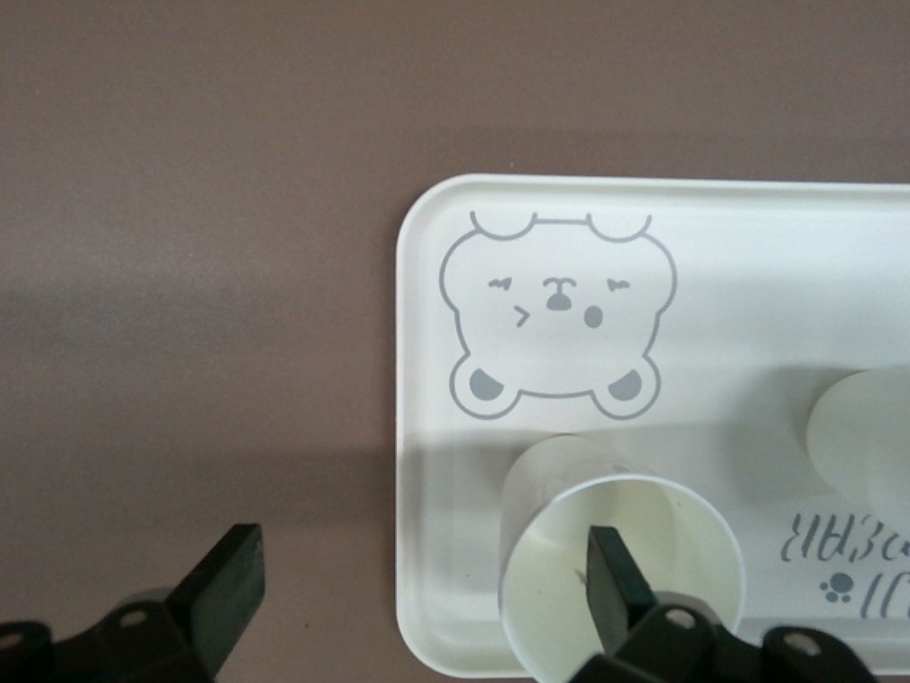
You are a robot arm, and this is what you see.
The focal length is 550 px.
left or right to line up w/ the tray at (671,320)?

right

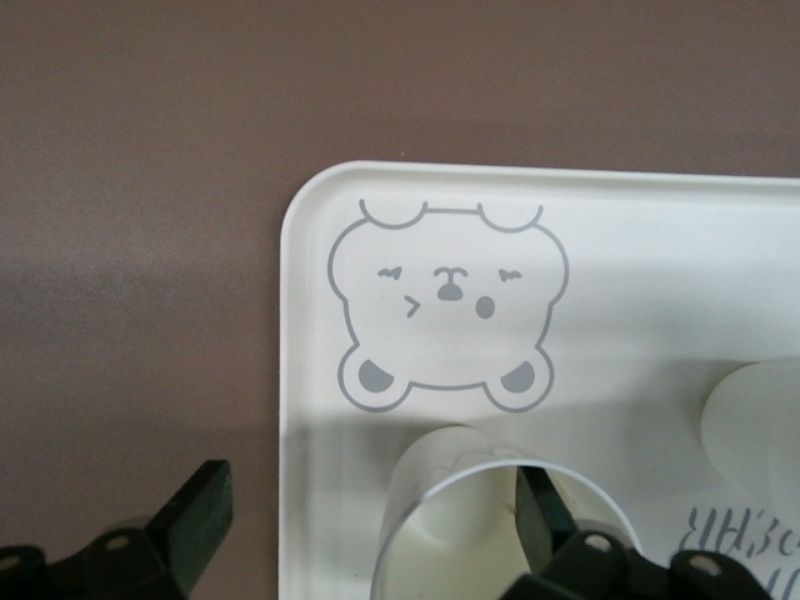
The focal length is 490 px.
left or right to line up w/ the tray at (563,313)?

right

